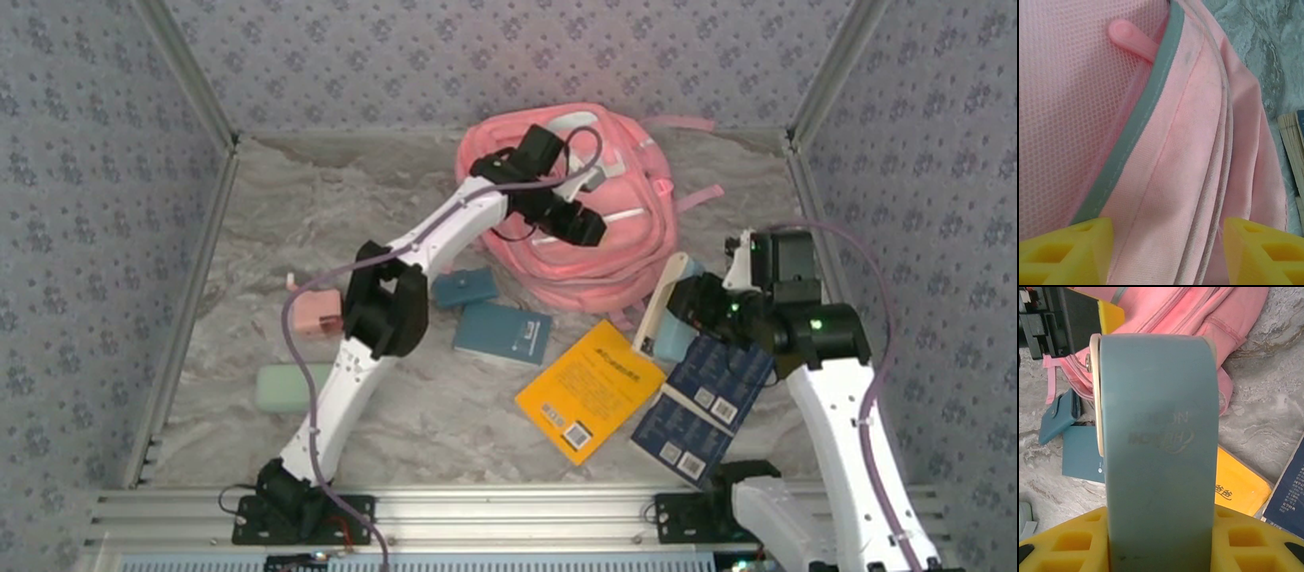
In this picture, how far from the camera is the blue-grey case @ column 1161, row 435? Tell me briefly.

Close to 6.3 cm.

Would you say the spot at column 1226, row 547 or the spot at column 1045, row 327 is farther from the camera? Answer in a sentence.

The farther one is the spot at column 1045, row 327.

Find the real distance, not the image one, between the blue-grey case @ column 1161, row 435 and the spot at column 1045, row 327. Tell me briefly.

Around 20.9 cm.

